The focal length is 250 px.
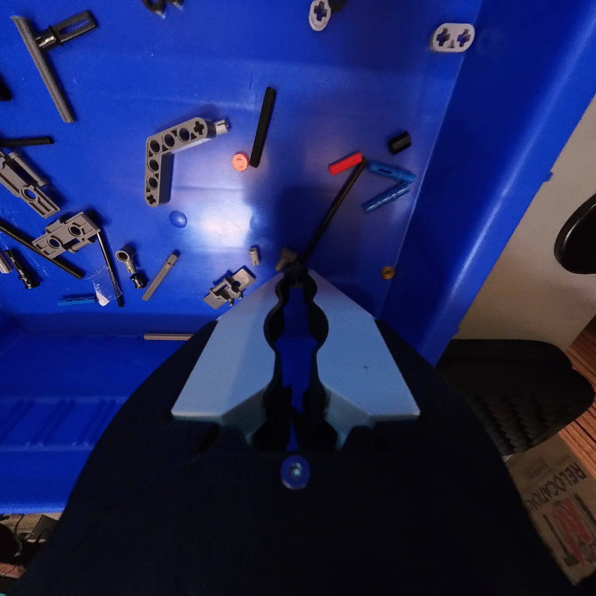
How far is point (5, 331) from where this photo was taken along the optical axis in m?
0.171

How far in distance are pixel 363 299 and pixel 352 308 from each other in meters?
0.078

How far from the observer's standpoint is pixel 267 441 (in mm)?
133

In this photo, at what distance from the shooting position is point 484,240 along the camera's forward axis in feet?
0.325

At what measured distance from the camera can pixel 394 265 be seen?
15.9 cm

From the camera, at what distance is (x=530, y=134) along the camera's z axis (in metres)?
0.079

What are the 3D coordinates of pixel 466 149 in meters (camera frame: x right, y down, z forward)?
(0.069, -0.061, 0.102)

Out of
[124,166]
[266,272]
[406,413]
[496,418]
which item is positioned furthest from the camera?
[496,418]

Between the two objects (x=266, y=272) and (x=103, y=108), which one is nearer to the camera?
(x=103, y=108)

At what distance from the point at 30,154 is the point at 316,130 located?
0.443 feet

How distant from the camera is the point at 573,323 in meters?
0.200

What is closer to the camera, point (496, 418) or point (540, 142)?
point (540, 142)

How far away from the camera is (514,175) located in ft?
0.281

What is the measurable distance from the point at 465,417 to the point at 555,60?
0.339 ft

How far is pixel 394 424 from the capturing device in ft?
0.201

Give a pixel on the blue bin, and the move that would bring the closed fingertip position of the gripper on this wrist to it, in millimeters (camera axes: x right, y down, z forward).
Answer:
[451,193], offset (68, -31, -41)

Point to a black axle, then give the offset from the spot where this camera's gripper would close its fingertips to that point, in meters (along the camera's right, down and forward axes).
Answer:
(333, 210), offset (0.019, -0.031, -0.017)

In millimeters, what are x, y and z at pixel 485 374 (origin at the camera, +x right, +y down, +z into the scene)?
(139, 57, 185)

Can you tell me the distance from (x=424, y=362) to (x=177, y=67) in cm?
14.6
